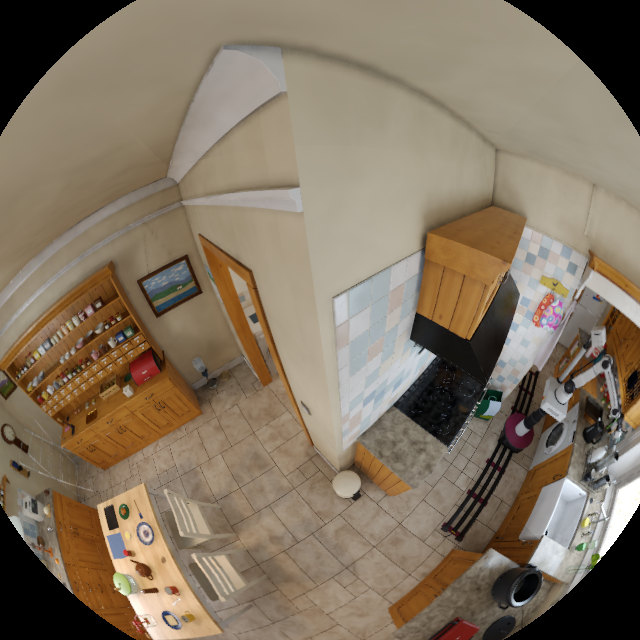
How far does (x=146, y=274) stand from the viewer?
1.87 m

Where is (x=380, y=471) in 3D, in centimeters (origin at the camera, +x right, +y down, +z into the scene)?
(48.5, 121.3, 145.1)

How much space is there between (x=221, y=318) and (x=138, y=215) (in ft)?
5.53

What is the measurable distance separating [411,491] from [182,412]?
286.8 cm

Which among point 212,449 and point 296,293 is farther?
point 212,449

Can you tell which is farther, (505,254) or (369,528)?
(369,528)

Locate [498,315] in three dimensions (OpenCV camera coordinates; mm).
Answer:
(1008, -25, 975)

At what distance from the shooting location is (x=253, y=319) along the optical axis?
2701 mm

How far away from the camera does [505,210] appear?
1.23 m

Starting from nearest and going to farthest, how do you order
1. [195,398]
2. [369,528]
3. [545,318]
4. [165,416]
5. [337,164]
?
[337,164], [545,318], [369,528], [165,416], [195,398]

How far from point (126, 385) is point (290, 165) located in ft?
9.82

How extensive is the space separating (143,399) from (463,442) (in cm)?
374.3

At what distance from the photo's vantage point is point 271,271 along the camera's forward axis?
26.82 inches

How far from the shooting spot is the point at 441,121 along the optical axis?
507mm

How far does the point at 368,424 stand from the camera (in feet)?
4.71

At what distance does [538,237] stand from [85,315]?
4277 mm

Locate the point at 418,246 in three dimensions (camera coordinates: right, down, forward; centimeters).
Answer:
(37.3, -27.8, 75.4)

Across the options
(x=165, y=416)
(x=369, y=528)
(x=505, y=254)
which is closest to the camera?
(x=505, y=254)

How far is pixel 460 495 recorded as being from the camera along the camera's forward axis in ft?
4.83

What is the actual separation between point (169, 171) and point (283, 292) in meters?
1.64

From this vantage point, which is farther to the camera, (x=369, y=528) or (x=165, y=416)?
(x=165, y=416)

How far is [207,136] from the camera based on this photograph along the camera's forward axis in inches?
20.66

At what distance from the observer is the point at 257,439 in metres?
2.32
